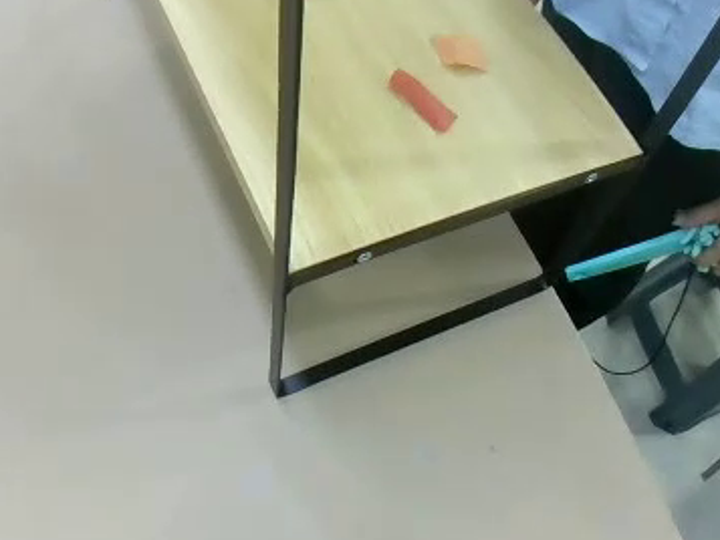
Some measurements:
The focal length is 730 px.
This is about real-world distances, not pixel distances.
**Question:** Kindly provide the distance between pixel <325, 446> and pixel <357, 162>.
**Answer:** 187 millimetres

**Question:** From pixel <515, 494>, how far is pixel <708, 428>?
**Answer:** 1160 millimetres

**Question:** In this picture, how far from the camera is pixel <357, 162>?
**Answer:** 336 millimetres

